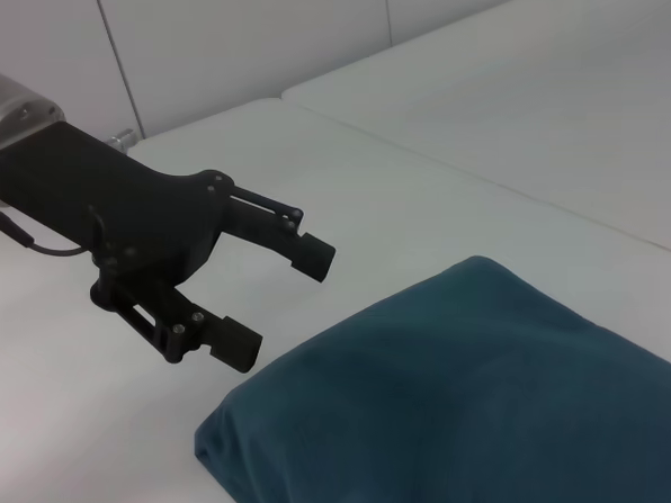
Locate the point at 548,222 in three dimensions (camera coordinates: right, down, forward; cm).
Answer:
(16.5, -2.3, 52.8)

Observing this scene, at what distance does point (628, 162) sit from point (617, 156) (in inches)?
0.54

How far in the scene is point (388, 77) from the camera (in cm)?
89.2

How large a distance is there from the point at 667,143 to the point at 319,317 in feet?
1.164

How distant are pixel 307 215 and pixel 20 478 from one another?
0.311 m

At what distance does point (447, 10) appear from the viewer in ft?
3.399

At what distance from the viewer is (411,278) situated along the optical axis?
1.632 feet

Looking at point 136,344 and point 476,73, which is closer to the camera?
point 136,344

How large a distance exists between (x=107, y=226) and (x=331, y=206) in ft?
1.107

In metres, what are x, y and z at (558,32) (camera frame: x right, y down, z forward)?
(0.296, -0.291, 0.912)

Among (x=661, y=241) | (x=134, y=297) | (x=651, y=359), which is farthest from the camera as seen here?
(x=661, y=241)

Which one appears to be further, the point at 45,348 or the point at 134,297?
the point at 45,348

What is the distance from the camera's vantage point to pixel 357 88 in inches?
34.48

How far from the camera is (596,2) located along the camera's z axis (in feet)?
3.249

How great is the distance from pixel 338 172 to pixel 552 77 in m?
0.292

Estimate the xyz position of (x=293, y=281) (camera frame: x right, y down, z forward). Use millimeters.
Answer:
(-32, 23, 521)

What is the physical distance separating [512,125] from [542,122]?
0.028 meters

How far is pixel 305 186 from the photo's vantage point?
0.664 meters

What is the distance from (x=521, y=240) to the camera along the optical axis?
1.685ft

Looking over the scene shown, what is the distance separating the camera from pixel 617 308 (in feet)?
1.410

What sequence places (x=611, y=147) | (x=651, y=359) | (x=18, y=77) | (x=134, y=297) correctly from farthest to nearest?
(x=18, y=77)
(x=611, y=147)
(x=651, y=359)
(x=134, y=297)

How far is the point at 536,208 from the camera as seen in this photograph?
1.803ft

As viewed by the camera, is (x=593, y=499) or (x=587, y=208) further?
(x=587, y=208)
